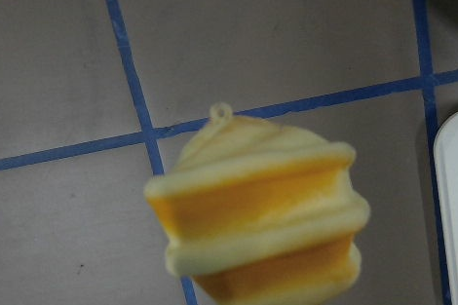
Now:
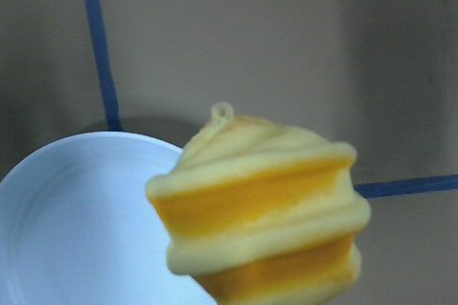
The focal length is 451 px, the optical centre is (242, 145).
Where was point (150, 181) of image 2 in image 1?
moved
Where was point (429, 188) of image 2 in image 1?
[102, 148]
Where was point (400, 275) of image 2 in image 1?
[96, 214]
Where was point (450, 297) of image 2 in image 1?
[136, 228]
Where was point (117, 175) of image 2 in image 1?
out of view
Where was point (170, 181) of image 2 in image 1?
moved
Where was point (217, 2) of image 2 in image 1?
out of view
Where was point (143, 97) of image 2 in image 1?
out of view
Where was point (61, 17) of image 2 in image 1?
out of view
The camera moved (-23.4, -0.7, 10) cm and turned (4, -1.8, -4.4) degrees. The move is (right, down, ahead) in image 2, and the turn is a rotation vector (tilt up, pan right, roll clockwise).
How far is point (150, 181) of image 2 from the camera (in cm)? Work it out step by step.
Same point in image 1: it moved, so can't triangulate
Depth ~ 12.5 cm
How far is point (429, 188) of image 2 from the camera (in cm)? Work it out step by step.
Same point in image 1: (102, 148)
Lens distortion: small
With the camera's turn undone = (102, 148) rotated by (-4, 1.8, 4.4) degrees = (116, 169)
Disparity in x = 116 - 429 = -313 px
Pixels from centre = 116 - 242 = -126 px
Depth = (focal length * move right - pixels from centre * move ahead) / disparity = (451 * (-23.4) - (-126) * 10) / (-313) = (-10553.4 - (-1260)) / (-313) = -9293.4 / (-313) = 29.7 cm
